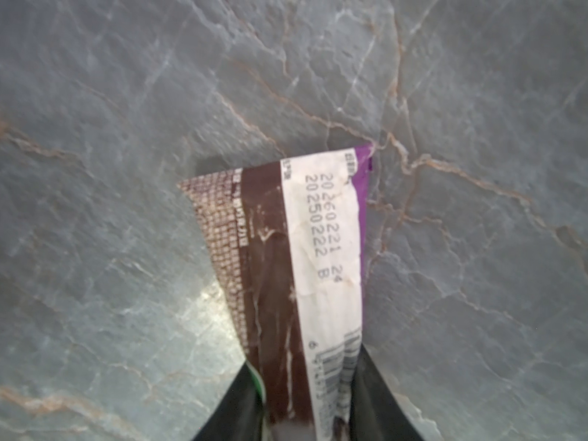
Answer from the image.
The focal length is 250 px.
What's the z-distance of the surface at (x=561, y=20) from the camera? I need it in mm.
67 mm.
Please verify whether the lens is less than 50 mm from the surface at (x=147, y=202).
No.
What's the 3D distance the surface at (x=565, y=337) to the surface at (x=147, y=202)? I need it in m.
0.160 m.
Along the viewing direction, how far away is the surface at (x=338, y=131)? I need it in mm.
81 mm.
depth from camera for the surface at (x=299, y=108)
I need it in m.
0.080 m.
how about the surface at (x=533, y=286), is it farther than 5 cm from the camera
Yes.
